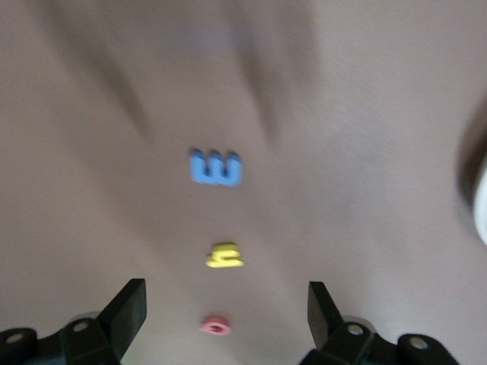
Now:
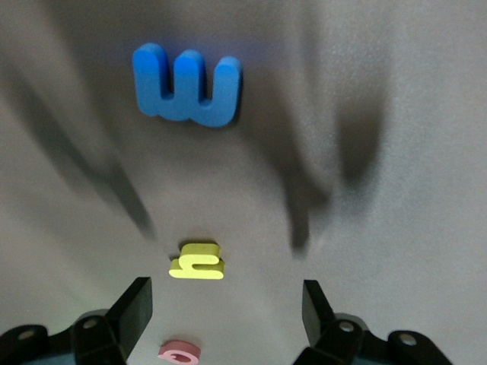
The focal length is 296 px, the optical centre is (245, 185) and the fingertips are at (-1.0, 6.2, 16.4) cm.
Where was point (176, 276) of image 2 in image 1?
[212, 266]
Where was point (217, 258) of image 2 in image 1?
[238, 252]
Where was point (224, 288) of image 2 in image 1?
[245, 272]
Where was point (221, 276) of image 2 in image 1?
[242, 264]
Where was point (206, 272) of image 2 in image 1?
[232, 262]
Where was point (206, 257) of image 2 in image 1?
[231, 252]
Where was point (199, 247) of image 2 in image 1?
[224, 247]
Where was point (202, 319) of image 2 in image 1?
[231, 296]
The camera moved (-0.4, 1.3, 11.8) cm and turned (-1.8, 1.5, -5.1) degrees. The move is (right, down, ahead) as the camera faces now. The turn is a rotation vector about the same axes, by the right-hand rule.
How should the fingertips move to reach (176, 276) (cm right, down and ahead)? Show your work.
In image 1: (212, 266)
Lens distortion: small
Without the rotation = (212, 266) rotated by (1.8, -1.5, 5.1) degrees = (198, 253)
Shift in y = 253 - 276 = -23 px
Pixels from centre = 253 - 185 = 68 px
Depth = (focal length * move down - pixels from centre * move ahead) / shift = (296 * 1.3 - 68 * 11.8) / (-23) = (384.8 - 802.4) / (-23) = -417.6 / (-23) = 18.2 cm
Right of the camera = (x - centre x) * depth / focal length = (176 - 245) * 18.2 / 296 = -4.2 cm
Down from the camera = (y - centre y) * depth / focal length = (276 - 185) * 18.2 / 296 = 5.6 cm
From the fingertips = (right, down, depth) - fingertips = (-4.2, 5.6, 18.2) - (-1.0, 6.2, 16.4) = (-3.2, -0.6, 1.8) cm
Is that point where the fingertips would close? no
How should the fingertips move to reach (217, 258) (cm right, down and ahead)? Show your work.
In image 1: (238, 252)
Lens distortion: small
Without the rotation = (238, 252) rotated by (1.8, -1.5, 5.1) degrees = (225, 241)
Shift in y = 241 - 258 = -17 px
Pixels from centre = 241 - 185 = 56 px
Depth = (focal length * move down - pixels from centre * move ahead) / shift = (296 * 1.3 - 56 * 11.8) / (-17) = (384.8 - 660.8) / (-17) = -276 / (-17) = 16.2 cm
Right of the camera = (x - centre x) * depth / focal length = (217 - 245) * 16.2 / 296 = -1.5 cm
Down from the camera = (y - centre y) * depth / focal length = (258 - 185) * 16.2 / 296 = 4.0 cm
From the fingertips = (right, down, depth) - fingertips = (-1.5, 4.0, 16.2) - (-1.0, 6.2, 16.4) = (-0.5, -2.2, -0.2) cm
Is that point where the fingertips would close? no
